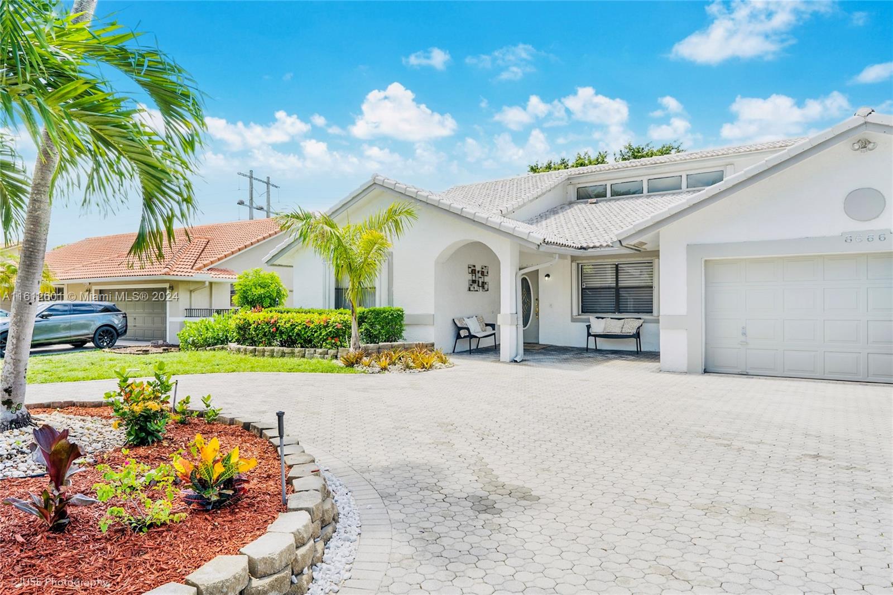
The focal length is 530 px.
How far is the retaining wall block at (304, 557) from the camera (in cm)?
310.7
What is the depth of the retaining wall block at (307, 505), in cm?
351.6
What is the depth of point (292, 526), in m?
3.20
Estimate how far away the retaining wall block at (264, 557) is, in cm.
285.7
